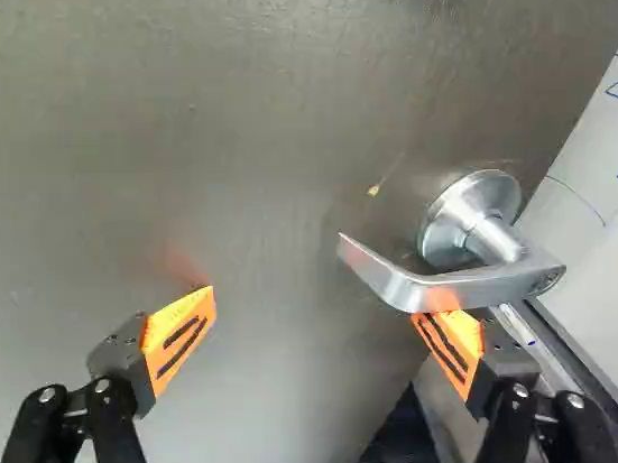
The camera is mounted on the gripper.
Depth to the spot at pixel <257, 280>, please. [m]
About 0.276 m

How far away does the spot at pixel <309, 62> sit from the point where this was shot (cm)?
About 18.6 cm

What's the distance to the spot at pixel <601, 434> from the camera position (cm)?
About 8.6 cm

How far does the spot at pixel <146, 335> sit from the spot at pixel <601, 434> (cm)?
About 18.2 cm

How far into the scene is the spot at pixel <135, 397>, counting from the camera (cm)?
About 11.0 cm

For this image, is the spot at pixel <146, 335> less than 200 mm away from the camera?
Yep

